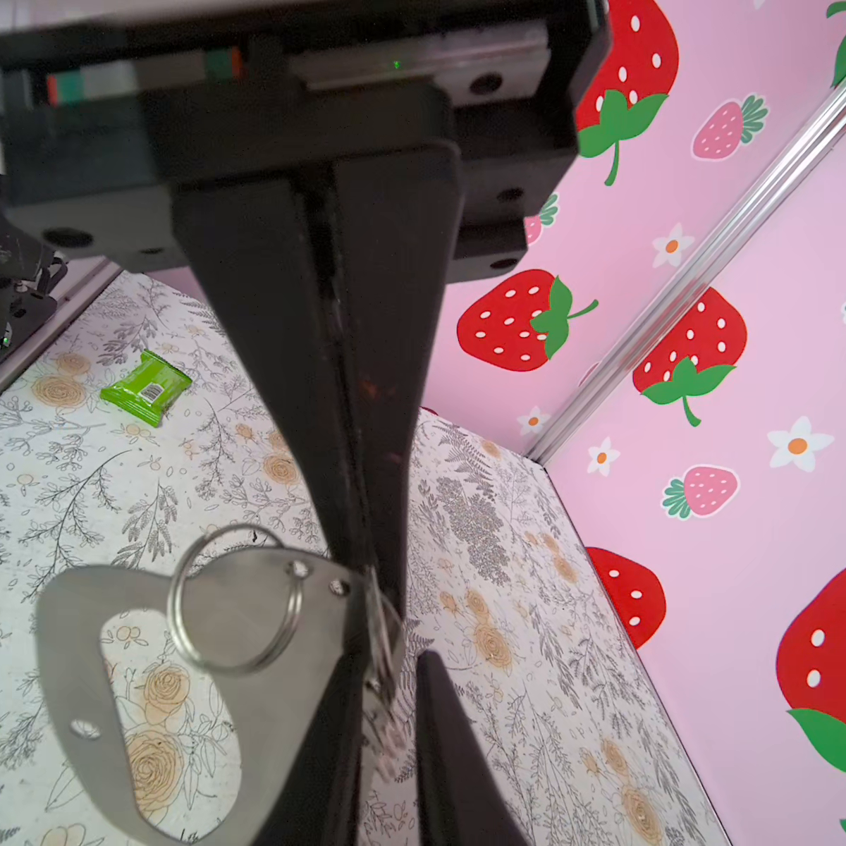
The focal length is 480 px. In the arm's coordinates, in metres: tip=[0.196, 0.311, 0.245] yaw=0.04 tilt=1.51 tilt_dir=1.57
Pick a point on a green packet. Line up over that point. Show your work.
Green packet: pixel (146, 386)
Where the gripper would land: (382, 683)
Error right in the image ≈ -0.120 m
Error up in the image ≈ 0.341 m
Image right, in the arm's axes = (cos(yaw), sin(yaw)) = (cos(0.04), sin(0.04)) = (0.999, 0.040)
Image up, in the arm's axes = (-sin(yaw), cos(yaw)) = (-0.040, 0.999)
Move = error right × image right + error up × image up = -0.120 × (0.999, 0.040) + 0.341 × (-0.040, 0.999) = (-0.134, 0.336) m
New position = tip + move = (0.196, 0.311) + (-0.134, 0.336) = (0.062, 0.647) m
Distance to move = √((-0.134)² + 0.336²) = 0.362 m
Lined up to begin with (within 0.02 m)? 0.362 ≥ 0.02, so no
